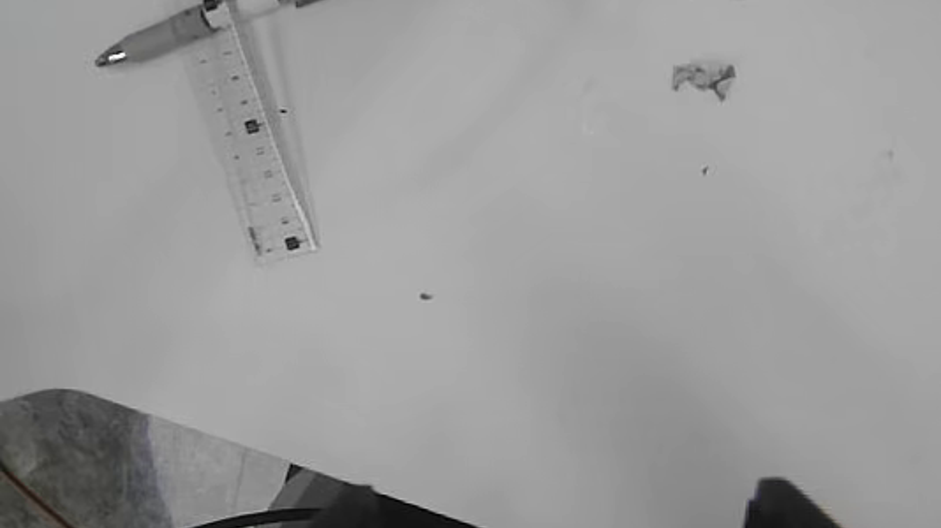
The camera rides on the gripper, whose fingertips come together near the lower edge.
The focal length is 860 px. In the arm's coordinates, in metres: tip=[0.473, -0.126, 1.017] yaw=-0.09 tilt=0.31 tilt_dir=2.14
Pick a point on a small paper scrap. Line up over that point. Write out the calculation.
Small paper scrap: pixel (705, 76)
Spot straight below the gripper: (659, 286)
Offset right in the picture ≈ 0.016 m
Offset up in the picture ≈ 0.081 m
Picture right, in the arm's axes = (cos(yaw), sin(yaw)) = (cos(-0.09), sin(-0.09)) = (0.996, -0.090)
Picture up, in the arm's axes = (-sin(yaw), cos(yaw)) = (0.090, 0.996)
Move = offset right × picture right + offset up × picture up = 0.016 × (0.996, -0.090) + 0.081 × (0.090, 0.996) = (0.023, 0.079) m
Target = tip + move = (0.473, -0.126) + (0.023, 0.079) = (0.496, -0.047) m
Length of the move = √(0.023² + 0.079²) = 0.082 m
Lined up to begin with (within 0.02 m)? 0.082 ≥ 0.02, so no
